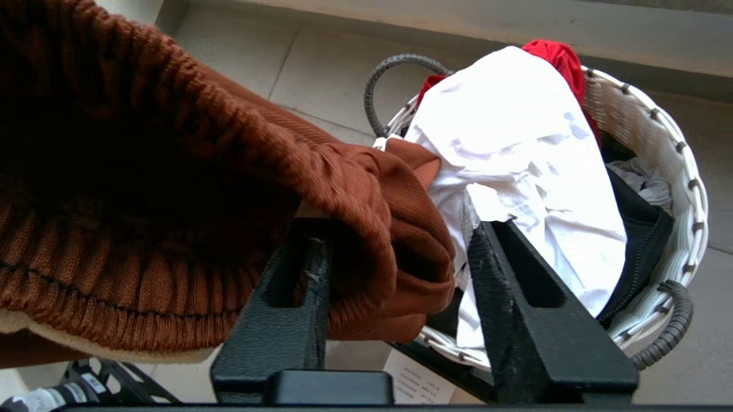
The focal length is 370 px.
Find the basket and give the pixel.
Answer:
(681, 189)

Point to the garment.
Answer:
[143,171]

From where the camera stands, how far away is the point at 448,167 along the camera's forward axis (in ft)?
1.336
